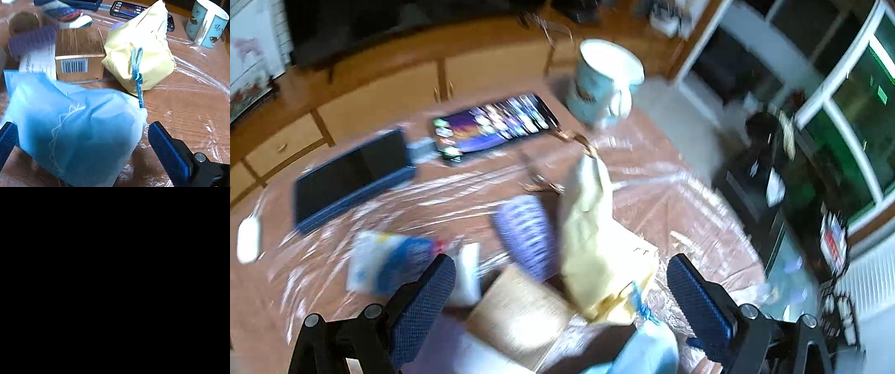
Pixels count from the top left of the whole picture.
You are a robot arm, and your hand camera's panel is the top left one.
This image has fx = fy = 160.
Estimate the distance from the camera to the spot at pixel <48, 90>. Give it in cm.
=> 11.9
Say the depth of the spot at pixel <189, 6>. Give it in cm.
=> 104.5
Can you tell me which is farther away, the spot at pixel <206, 109> or the spot at pixel <150, 140>?
=> spot at pixel <206, 109>
The spot at pixel <64, 8> is how far from the camera, in cm?
=> 29.3
